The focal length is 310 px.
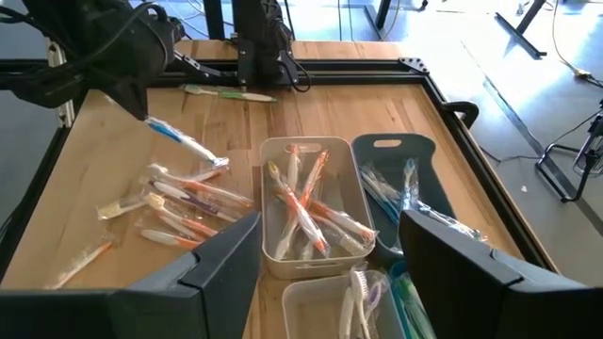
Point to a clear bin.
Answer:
[311, 301]

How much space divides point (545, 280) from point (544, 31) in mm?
3782

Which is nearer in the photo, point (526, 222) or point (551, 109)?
point (526, 222)

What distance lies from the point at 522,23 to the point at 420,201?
3.212 metres

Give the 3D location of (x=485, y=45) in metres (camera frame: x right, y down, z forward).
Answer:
(1.545, -1.070, 2.620)

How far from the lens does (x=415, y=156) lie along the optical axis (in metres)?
0.506

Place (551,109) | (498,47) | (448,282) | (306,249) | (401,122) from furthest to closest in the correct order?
(498,47), (551,109), (401,122), (306,249), (448,282)

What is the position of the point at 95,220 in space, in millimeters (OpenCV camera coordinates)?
(-305, 75, 433)

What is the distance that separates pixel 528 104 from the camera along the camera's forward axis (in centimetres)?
214.7

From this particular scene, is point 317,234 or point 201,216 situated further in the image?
point 201,216

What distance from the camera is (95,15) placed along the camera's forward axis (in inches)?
10.87

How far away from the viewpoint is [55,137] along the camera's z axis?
1.698ft

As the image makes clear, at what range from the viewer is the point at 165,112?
0.583 meters

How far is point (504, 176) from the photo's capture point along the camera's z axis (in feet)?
5.579

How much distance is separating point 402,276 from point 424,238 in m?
0.327

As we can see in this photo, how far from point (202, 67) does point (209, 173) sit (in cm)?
25.4

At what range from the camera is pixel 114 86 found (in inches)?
12.29

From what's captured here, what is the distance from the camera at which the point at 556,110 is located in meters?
2.135
